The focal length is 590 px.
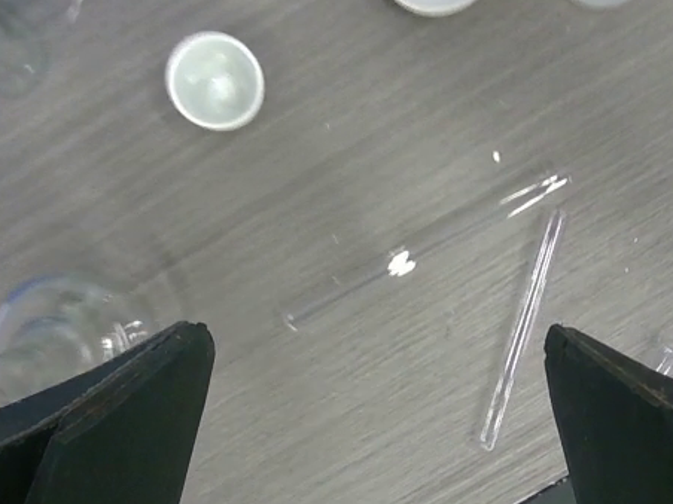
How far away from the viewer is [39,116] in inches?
12.88

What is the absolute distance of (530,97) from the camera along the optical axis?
0.322 metres

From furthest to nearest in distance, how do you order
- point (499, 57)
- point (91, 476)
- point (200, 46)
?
1. point (499, 57)
2. point (200, 46)
3. point (91, 476)

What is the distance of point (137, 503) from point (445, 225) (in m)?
0.249

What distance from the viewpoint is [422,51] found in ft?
1.053

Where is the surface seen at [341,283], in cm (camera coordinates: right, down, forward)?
(0.3, 1.8, 33.2)

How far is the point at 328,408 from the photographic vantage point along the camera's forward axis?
0.338 metres

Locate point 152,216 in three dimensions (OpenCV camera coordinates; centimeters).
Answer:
(-10.0, -1.9, 33.1)

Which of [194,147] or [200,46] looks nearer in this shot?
[200,46]

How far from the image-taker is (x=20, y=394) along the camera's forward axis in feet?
0.907

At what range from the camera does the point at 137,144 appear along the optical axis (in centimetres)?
32.8

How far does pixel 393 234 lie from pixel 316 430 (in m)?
0.122

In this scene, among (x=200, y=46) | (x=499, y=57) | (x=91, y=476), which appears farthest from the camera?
(x=499, y=57)

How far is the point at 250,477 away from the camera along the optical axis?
1.123 ft

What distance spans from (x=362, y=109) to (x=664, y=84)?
0.573 ft

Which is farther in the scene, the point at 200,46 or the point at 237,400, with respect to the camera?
the point at 237,400

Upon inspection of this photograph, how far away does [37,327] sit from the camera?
0.277 metres

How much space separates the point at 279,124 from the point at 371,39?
0.225ft

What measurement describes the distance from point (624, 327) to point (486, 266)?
9.3 cm

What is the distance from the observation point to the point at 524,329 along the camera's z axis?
0.333 meters

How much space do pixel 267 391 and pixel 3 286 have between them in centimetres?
15.5

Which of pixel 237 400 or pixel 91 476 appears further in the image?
pixel 237 400

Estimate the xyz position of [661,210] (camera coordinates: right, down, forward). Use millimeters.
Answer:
(191, -25, 326)
